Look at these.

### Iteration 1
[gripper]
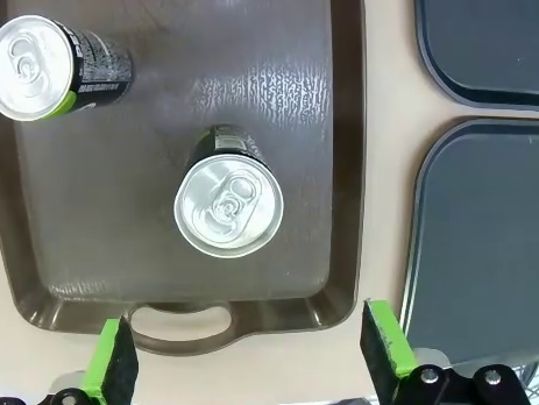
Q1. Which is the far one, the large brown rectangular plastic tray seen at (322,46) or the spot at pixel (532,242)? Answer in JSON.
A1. {"result": "spot at pixel (532,242)"}


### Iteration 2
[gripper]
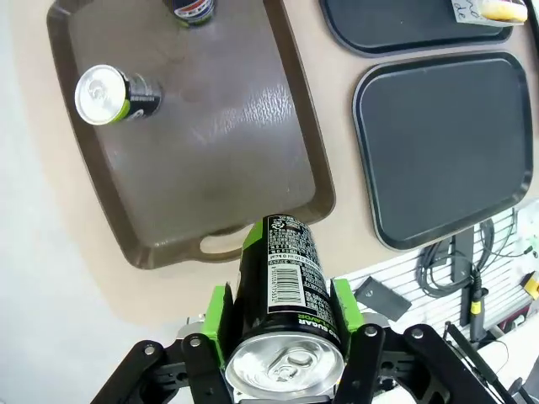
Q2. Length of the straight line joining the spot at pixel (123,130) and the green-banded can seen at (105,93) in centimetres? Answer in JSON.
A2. {"result_cm": 12.7}

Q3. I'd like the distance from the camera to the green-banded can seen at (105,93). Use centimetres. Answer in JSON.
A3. {"result_cm": 21.6}

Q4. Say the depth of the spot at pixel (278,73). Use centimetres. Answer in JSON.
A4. {"result_cm": 33.2}


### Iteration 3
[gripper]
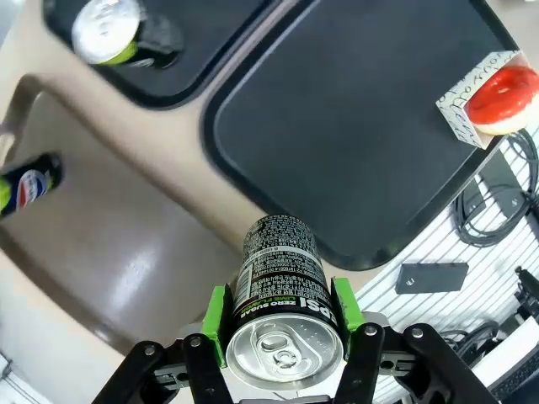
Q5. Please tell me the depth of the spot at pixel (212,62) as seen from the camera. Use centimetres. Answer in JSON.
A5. {"result_cm": 26.9}

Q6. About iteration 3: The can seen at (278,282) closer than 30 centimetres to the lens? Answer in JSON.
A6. {"result": true}

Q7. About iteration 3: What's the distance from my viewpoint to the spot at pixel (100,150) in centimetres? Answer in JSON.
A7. {"result_cm": 30.3}

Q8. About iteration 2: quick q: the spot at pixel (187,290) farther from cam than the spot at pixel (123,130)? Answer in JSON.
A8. {"result": true}

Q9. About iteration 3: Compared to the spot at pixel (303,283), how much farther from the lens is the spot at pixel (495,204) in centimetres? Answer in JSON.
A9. {"result_cm": 34.6}

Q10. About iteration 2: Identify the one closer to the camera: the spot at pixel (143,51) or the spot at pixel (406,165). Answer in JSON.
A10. {"result": "spot at pixel (143,51)"}

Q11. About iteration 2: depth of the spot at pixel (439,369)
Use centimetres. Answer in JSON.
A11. {"result_cm": 7.4}

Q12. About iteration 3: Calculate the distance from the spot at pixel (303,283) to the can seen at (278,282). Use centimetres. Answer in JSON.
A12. {"result_cm": 1.0}

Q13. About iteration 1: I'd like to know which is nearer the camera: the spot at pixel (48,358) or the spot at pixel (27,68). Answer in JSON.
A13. {"result": "spot at pixel (27,68)"}

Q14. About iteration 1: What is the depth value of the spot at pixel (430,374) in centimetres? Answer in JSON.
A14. {"result_cm": 9.1}

